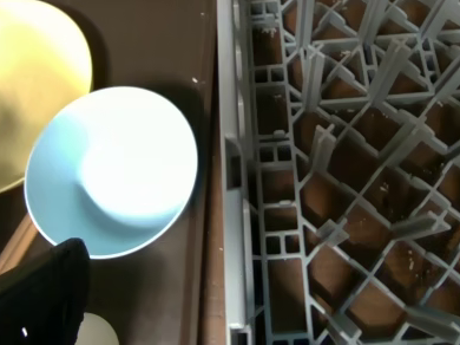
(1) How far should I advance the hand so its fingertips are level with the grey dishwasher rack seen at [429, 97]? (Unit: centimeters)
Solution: 21.8
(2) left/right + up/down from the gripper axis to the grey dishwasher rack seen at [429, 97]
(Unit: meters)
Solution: right: 0.125, then down: 0.032
